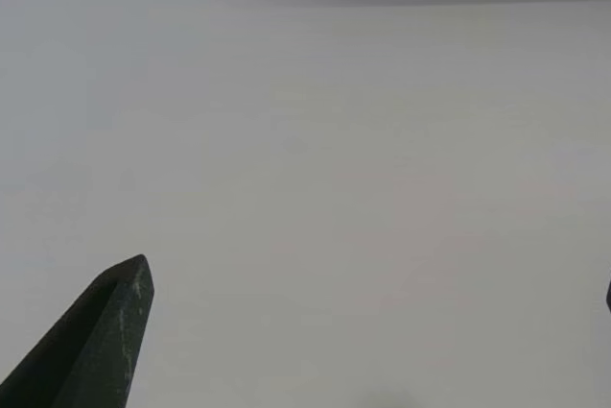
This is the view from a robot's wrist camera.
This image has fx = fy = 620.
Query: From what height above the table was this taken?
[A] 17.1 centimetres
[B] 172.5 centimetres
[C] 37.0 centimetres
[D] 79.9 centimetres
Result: [A] 17.1 centimetres
